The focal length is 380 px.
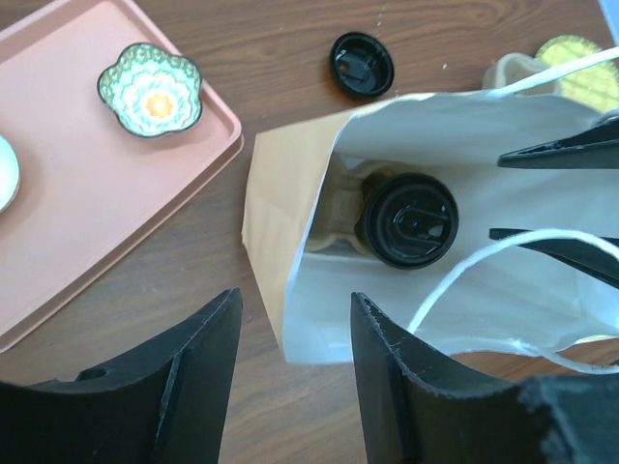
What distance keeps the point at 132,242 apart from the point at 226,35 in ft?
0.907

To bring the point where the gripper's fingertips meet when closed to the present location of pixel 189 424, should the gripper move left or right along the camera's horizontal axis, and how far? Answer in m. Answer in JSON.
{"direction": "left", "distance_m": 0.020}

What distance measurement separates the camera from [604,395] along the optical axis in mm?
33

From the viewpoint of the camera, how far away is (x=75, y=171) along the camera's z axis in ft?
1.266

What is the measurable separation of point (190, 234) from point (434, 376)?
15.12 inches

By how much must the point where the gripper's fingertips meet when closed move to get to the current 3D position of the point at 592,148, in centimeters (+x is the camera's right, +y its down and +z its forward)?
(13.1, -6.3, 1.7)

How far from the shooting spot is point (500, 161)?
20.3cm

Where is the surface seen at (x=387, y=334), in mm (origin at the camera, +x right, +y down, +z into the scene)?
(19, 26, 98)

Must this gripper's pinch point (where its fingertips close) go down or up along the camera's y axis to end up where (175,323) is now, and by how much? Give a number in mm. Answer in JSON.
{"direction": "down", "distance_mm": 70}

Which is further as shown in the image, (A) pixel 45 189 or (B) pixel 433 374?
(A) pixel 45 189

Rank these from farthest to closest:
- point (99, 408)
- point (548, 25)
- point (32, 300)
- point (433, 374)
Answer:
point (548, 25) > point (32, 300) > point (433, 374) > point (99, 408)

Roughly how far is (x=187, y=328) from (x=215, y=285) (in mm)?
325

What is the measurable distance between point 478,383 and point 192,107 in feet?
1.331

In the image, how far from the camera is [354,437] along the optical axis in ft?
1.412

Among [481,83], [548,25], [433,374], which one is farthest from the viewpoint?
[548,25]

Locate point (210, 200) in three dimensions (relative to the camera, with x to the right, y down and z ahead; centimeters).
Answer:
(-12.0, -3.9, 42.9)

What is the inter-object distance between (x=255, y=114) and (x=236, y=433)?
1.192 feet

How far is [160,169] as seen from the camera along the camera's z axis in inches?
15.98

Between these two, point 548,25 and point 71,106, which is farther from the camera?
point 548,25

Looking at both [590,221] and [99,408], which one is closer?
[99,408]

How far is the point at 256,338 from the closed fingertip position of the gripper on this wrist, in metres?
0.292

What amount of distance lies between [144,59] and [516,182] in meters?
0.377

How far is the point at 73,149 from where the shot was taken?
388mm

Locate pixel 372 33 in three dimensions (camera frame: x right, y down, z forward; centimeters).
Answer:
(7.9, -27.8, 51.6)

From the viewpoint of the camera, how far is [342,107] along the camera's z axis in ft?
1.600

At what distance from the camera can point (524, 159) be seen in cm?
19.4

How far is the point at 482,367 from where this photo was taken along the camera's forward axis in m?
0.484
